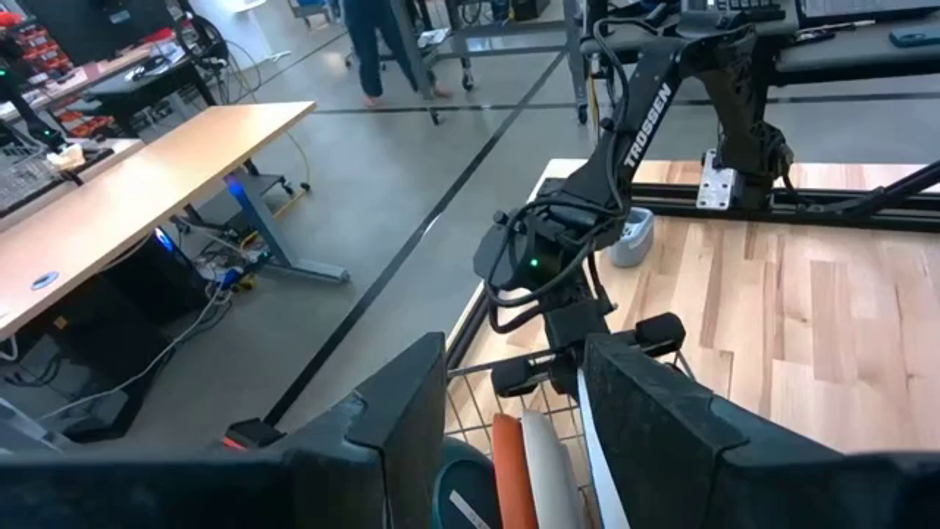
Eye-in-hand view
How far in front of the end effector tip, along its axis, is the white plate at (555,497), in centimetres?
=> 17.9 centimetres forward.
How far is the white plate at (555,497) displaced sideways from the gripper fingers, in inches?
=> Something like 2.0 inches right.
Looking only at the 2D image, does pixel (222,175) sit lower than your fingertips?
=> No.
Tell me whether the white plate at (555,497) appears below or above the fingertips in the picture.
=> The white plate at (555,497) appears below the fingertips in the picture.
